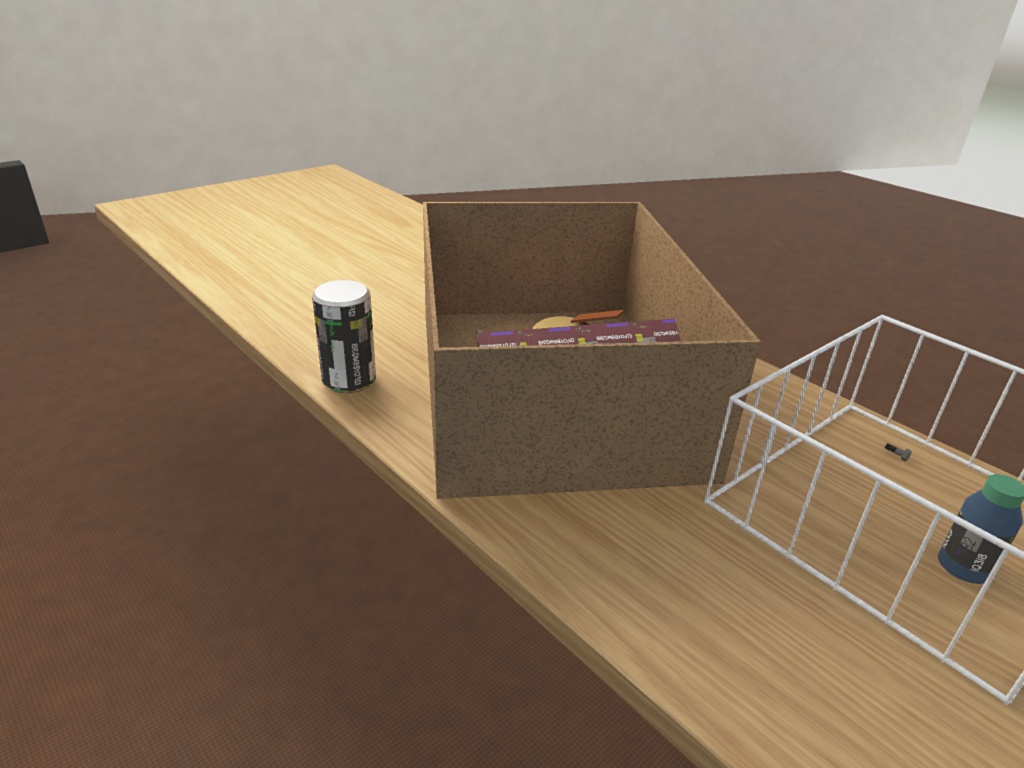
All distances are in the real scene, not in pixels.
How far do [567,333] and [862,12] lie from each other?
4682mm

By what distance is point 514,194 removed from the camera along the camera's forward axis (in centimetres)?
415.6

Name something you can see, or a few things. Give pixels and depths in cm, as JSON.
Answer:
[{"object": "bottle", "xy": [989, 516], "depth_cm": 61.4}, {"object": "tile", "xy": [597, 316], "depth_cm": 93.7}]

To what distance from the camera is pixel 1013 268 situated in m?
3.51

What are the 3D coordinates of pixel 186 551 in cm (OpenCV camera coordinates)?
(-78.1, 40.2, 171.4)

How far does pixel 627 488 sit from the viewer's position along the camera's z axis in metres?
0.74

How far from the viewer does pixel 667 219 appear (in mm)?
3901

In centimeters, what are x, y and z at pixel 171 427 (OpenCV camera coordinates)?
(-101.3, 12.9, 212.6)

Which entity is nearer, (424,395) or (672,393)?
(672,393)

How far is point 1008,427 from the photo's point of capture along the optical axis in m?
2.32

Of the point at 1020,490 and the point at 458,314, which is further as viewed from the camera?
the point at 458,314

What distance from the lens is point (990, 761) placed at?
19.84 inches

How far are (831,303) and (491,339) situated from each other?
2.72m

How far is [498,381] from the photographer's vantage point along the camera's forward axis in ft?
2.12

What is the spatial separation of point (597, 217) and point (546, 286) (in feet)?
0.40

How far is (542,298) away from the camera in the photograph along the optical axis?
104.9cm

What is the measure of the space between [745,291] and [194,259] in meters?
2.51

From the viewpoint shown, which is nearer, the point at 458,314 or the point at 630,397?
the point at 630,397
